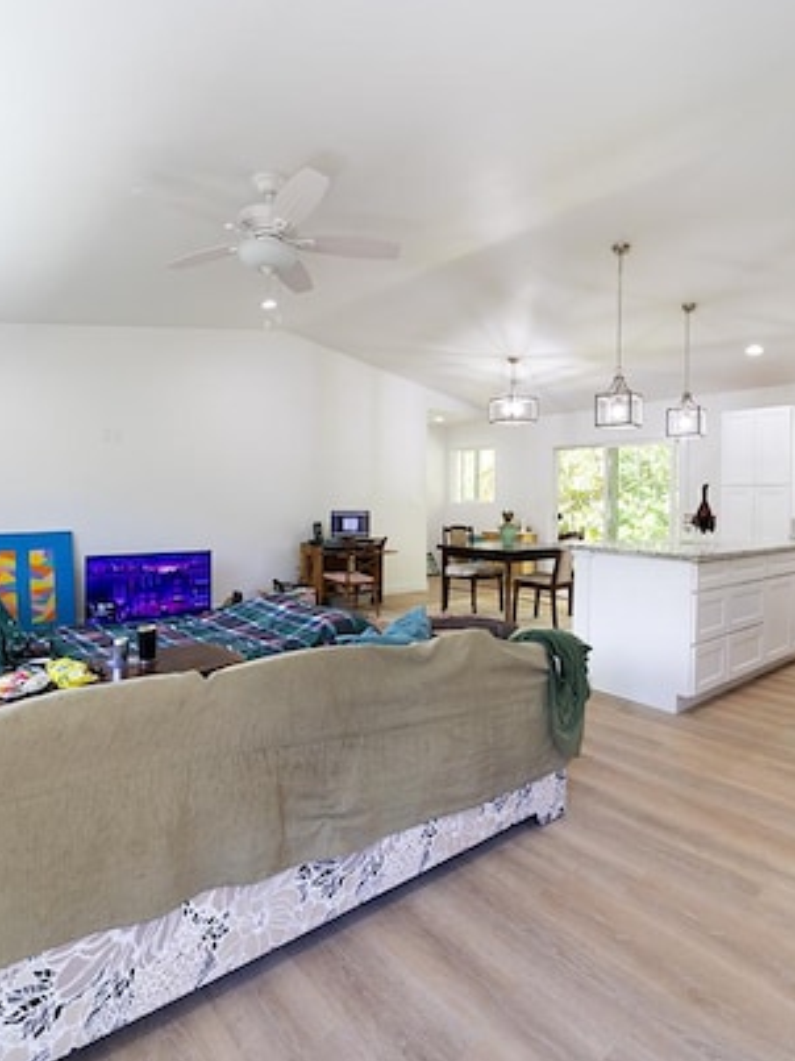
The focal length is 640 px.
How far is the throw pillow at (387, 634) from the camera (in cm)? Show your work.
Endpoints: (338, 644), (428, 613)
Real size ≈ 38.3 cm
Size in pixels = √((428 - 338)² + (644 - 613)²) = 95 px
Depth = focal length · real size / size in pixels = 640 · 38.3 / 95 = 258.0 cm
